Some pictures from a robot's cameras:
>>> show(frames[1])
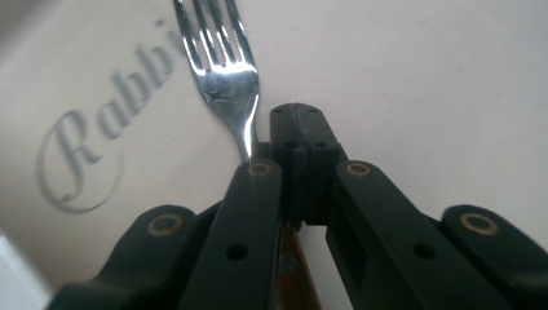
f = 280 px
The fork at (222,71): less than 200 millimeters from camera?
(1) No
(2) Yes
(2)
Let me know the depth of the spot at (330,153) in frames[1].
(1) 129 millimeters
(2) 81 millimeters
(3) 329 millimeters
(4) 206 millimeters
(2)
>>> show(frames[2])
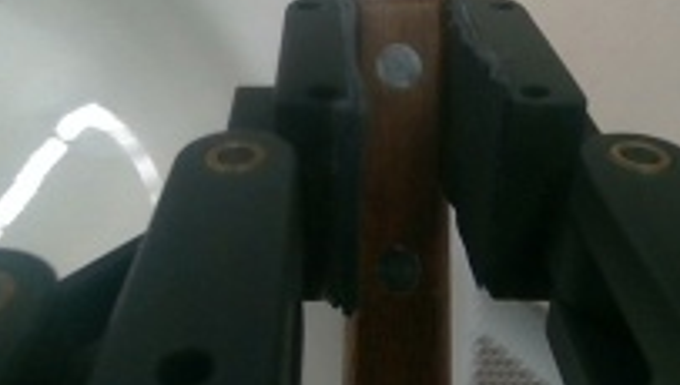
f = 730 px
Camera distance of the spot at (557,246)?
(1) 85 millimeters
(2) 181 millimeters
(1)
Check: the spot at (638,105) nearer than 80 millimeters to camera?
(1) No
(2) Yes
(1)
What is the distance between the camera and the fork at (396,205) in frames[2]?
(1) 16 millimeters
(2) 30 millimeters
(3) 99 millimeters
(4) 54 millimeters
(3)
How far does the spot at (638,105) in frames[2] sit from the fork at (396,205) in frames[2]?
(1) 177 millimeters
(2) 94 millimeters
(2)
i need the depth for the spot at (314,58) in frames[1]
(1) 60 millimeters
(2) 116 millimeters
(2)
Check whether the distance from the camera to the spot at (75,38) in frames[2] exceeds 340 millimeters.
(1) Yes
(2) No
(2)
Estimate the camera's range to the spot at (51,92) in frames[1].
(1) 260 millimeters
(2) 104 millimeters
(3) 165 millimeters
(2)
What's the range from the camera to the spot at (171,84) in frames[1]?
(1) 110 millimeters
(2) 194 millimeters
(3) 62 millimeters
(1)
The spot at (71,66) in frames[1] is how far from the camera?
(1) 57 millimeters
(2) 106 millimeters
(2)
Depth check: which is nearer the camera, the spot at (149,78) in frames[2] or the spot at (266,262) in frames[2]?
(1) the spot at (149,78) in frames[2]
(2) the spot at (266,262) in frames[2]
(2)
